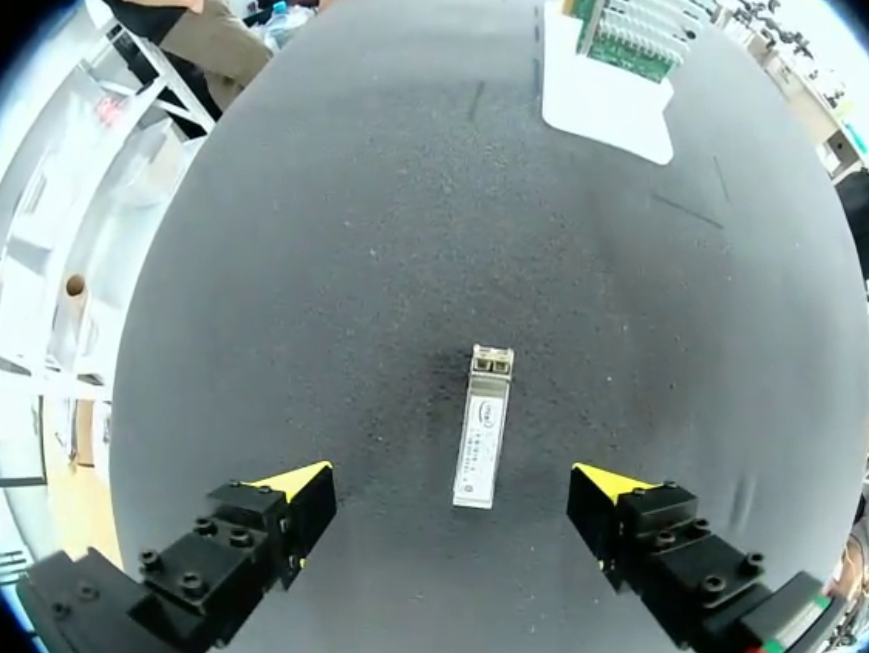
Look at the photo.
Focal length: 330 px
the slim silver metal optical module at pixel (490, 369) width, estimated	1.4 cm
